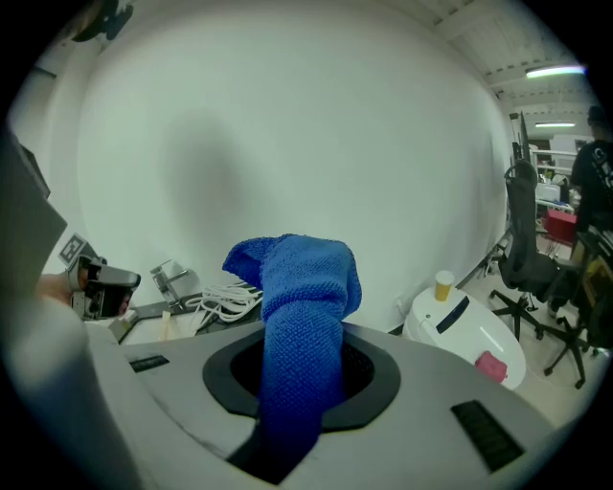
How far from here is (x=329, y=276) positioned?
8.0 centimetres

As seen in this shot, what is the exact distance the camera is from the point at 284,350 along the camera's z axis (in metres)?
0.06

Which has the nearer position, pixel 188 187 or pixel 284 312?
pixel 284 312

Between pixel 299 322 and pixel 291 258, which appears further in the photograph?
pixel 291 258

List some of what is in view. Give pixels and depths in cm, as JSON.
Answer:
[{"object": "cloth", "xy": [305, 288], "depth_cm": 7.2}]

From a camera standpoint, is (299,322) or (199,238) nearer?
(299,322)

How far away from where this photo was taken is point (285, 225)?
0.56m

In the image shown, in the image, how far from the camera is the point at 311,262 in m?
0.08

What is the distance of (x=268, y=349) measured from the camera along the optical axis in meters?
0.06

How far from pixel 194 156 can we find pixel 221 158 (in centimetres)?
10.7

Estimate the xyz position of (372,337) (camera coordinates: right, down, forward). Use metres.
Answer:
(0.037, 0.052, 0.069)

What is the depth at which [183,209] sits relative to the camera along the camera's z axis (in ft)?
1.48

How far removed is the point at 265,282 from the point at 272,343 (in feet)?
0.12

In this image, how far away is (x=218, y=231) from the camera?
0.51 metres

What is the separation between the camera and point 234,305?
0.42 metres

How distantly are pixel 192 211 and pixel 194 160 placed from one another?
7.52 inches

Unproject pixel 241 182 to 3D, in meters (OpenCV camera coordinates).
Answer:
(-0.235, -0.227, 0.480)

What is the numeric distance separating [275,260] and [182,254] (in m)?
0.64
